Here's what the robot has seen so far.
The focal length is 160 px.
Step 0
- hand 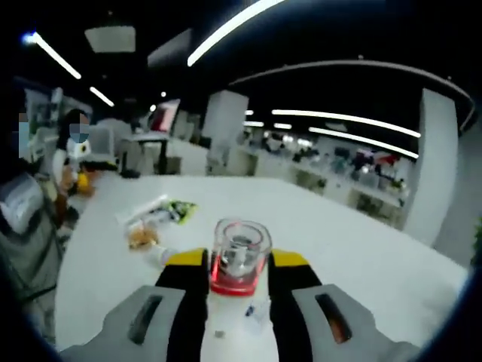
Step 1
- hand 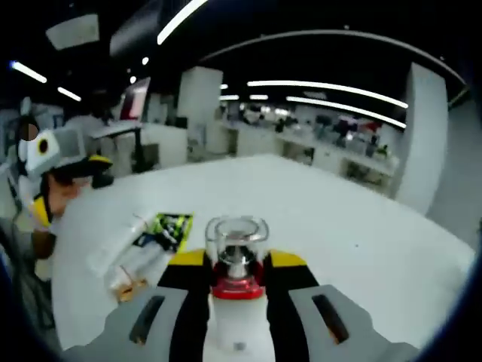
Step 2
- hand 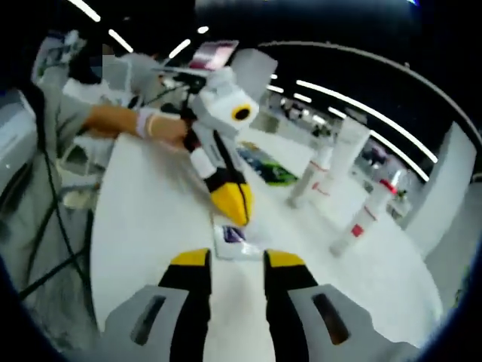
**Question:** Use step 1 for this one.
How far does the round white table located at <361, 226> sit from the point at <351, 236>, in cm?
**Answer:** Approximately 9 cm.

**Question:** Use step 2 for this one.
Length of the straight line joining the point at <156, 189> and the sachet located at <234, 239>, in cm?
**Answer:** Approximately 11 cm.

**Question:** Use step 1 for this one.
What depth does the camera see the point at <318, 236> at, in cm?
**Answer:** Approximately 34 cm.

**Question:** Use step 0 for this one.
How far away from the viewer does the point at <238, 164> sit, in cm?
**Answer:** Approximately 391 cm.

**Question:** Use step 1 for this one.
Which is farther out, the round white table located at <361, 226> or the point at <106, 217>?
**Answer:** The round white table located at <361, 226>.

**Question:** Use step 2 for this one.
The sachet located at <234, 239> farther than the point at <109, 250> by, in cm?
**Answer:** Approximately 7 cm.

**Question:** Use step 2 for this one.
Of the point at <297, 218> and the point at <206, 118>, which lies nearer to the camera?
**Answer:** The point at <206, 118>.

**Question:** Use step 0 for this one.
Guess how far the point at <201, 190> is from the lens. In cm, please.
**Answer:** Approximately 68 cm.

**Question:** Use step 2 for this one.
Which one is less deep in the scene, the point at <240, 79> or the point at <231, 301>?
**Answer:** The point at <231, 301>.

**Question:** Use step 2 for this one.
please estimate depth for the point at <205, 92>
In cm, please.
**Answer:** Approximately 18 cm.

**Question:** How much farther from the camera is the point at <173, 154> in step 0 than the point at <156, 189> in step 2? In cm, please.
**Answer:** 195 cm.

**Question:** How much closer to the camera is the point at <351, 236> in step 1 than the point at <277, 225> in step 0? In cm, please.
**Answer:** 17 cm.

